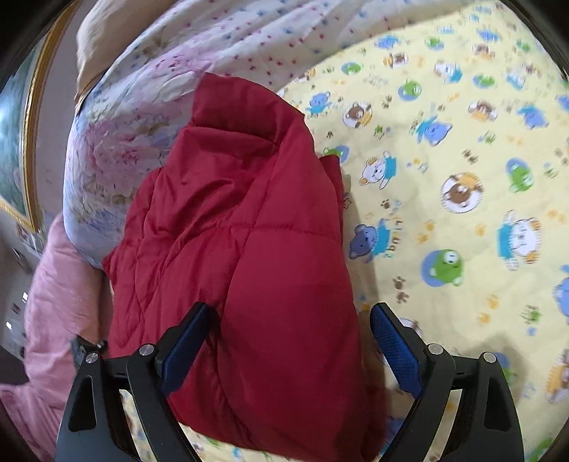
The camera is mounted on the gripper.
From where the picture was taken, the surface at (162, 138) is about 0.303 metres away.
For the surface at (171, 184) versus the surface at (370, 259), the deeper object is the surface at (171, 184).
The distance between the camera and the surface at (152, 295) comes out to 0.157 metres.
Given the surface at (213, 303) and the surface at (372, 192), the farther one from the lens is the surface at (372, 192).
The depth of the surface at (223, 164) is 0.151 metres.
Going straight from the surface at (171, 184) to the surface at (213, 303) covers 0.113 metres.
